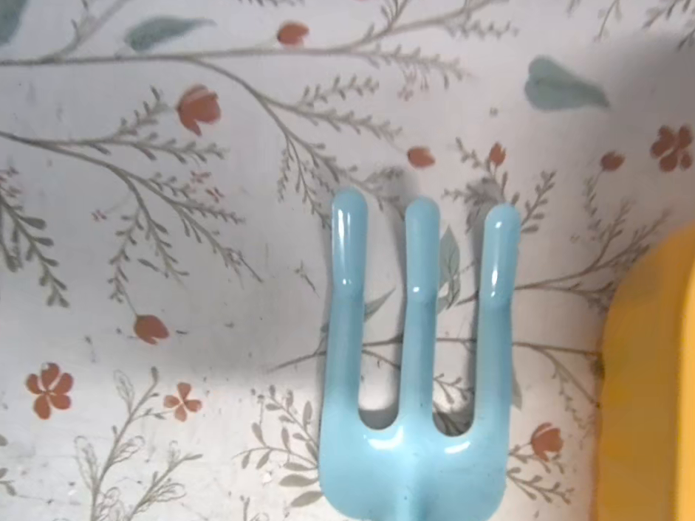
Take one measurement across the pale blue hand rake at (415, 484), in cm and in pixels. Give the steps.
True size ~ 6.2 cm
Edge pixels: (318, 479), (504, 490)
Size in pixels = sqrt((504 - 318)**2 + (490 - 479)**2) = 186 px
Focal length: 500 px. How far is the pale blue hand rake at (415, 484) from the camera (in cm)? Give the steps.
Distance = focal length * true size / size in pixels = 500 * 6.2 / 186 = 16.7 cm
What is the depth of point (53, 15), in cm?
17.5
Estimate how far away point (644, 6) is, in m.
0.182
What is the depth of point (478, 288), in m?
0.177
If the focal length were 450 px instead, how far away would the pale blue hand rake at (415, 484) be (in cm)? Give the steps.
Distance = focal length * true size / size in pixels = 450 * 6.2 / 186 = 15.0 cm
